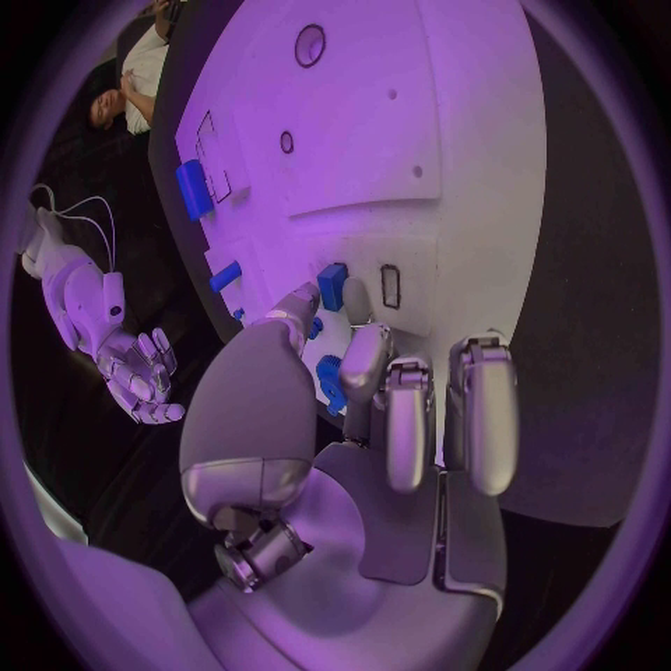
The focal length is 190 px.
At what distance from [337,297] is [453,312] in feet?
0.241

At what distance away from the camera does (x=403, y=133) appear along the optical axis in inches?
2.55

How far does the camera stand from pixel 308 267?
144 mm

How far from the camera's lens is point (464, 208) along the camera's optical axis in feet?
0.234

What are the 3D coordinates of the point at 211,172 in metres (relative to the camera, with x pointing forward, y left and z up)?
(0.137, 0.126, 0.131)

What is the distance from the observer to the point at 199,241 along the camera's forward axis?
0.278 meters

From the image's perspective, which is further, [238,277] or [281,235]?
[238,277]

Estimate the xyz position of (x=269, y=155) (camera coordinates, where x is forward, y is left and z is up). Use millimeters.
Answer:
(109, 50, 105)

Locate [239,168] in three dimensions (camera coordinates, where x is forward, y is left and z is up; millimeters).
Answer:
(127, 85, 116)

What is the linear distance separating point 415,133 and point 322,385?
0.197m

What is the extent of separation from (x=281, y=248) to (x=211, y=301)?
0.372 m

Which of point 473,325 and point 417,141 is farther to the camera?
point 473,325

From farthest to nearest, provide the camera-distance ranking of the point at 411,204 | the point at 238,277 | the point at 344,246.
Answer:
1. the point at 238,277
2. the point at 344,246
3. the point at 411,204

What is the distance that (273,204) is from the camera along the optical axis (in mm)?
138

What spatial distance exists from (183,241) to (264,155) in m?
0.396

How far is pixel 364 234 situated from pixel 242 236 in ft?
0.501

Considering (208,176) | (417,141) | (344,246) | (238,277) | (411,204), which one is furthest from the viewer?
(238,277)

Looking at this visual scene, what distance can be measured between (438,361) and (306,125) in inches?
5.99

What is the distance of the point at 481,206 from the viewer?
66 millimetres

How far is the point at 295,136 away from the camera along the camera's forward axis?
9.1 centimetres

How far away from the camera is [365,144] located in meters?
0.076

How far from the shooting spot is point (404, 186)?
78 mm

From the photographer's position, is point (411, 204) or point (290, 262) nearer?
point (411, 204)
